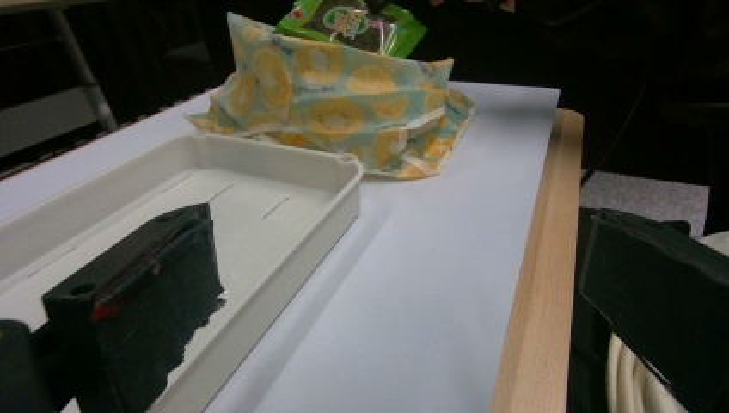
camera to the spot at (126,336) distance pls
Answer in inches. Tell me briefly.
2.5 in.

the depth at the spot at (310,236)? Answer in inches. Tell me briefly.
9.2 in from the camera.

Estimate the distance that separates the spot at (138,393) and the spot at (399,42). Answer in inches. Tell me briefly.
It's about 15.1 in.

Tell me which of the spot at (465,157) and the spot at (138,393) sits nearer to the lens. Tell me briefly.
The spot at (138,393).

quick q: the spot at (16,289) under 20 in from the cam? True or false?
true

